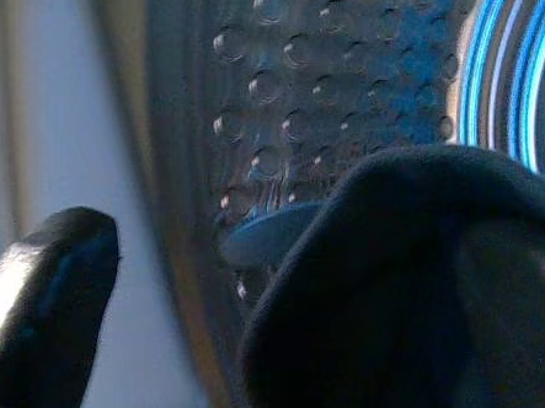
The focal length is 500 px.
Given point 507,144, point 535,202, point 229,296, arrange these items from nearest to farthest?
1. point 535,202
2. point 229,296
3. point 507,144

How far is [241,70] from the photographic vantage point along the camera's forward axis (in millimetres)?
311

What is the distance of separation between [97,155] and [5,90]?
0.159ft

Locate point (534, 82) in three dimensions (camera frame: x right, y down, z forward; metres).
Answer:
(0.245, -0.113, 0.498)

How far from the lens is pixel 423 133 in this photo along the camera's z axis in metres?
0.47

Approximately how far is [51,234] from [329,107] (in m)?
0.32

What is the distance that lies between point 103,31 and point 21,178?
7.8 cm

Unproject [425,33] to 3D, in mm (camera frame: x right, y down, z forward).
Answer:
(132, -148, 454)

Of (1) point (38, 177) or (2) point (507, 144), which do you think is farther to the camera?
(2) point (507, 144)

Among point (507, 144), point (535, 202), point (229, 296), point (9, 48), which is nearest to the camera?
point (535, 202)

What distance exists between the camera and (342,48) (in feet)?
1.26

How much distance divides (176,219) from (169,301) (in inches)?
1.86

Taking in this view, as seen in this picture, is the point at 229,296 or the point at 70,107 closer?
the point at 70,107

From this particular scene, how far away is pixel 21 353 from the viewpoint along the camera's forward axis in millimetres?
57

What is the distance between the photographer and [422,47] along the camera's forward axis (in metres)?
0.46

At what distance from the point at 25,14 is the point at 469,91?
1.334ft

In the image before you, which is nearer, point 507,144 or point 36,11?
point 36,11

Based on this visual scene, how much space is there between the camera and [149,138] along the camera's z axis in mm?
260

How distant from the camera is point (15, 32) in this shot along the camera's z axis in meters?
0.20

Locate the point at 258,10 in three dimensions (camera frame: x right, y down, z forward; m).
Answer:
(-0.009, -0.117, 0.308)

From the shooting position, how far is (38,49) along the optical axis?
207 millimetres

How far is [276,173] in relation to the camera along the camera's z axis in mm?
336

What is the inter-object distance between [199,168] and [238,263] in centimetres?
6.5
